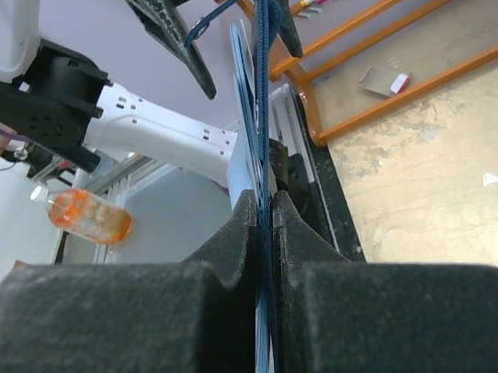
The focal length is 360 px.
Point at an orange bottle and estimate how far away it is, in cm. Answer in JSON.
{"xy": [77, 211], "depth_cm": 73.8}
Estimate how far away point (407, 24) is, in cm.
64.1
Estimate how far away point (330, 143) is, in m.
0.618
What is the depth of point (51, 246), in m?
2.741
